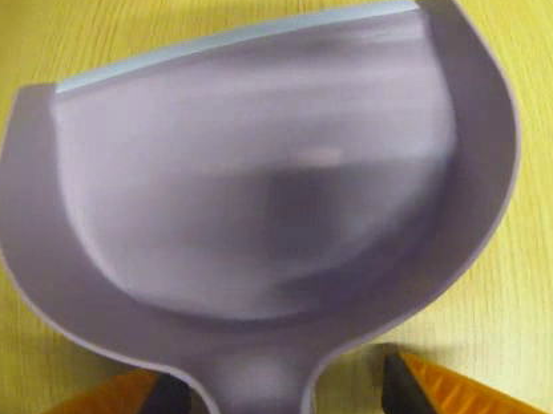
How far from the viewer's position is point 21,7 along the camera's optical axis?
22.7cm

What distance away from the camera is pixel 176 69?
0.576ft

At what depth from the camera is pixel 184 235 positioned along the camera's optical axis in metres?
0.165

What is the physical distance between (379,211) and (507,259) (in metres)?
0.056

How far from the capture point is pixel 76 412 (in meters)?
0.103

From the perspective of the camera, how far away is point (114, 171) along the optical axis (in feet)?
0.573

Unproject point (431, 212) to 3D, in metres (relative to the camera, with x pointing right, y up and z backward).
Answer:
(0.058, -0.003, -0.152)

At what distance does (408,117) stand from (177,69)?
10.2cm

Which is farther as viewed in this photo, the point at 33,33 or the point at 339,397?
the point at 33,33

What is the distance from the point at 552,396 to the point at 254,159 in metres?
0.166

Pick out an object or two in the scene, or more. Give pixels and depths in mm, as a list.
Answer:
- lilac dustpan (250, 187): 165 mm

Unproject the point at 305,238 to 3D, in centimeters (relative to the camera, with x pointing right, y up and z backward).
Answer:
(1.1, -1.3, -15.8)

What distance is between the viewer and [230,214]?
164 millimetres

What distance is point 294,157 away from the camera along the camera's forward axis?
16.5cm

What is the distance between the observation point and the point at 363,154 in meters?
0.162

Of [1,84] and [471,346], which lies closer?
[471,346]

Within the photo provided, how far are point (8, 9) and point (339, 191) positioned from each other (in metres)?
0.273
